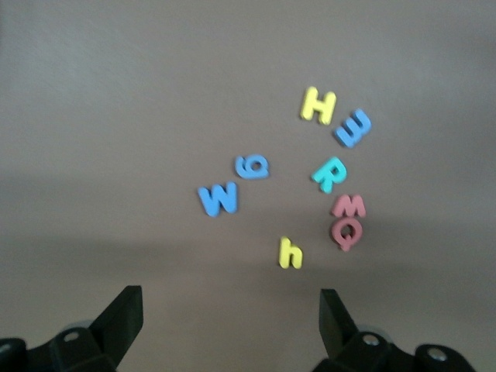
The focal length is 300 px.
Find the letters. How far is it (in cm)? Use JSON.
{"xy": [291, 252], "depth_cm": 33.1}
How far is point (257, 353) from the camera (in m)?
0.354
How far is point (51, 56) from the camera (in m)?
0.279
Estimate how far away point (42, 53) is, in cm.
27.7
